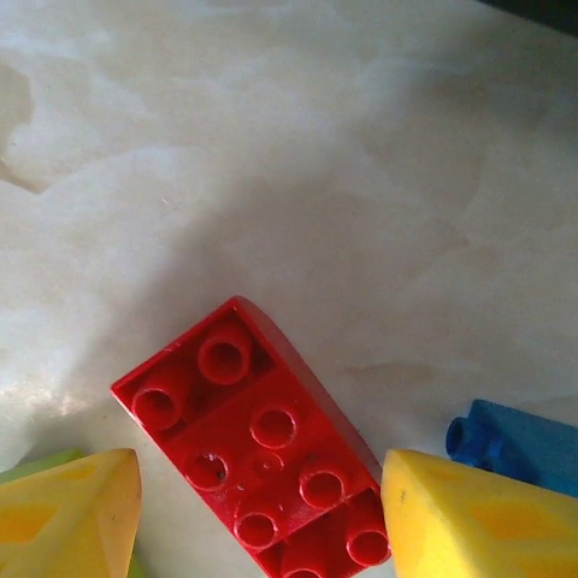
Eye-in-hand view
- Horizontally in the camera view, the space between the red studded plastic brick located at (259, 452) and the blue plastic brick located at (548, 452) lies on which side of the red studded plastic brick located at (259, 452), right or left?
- Right.
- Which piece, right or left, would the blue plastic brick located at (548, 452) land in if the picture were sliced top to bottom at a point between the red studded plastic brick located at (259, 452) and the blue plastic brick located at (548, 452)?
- Right.
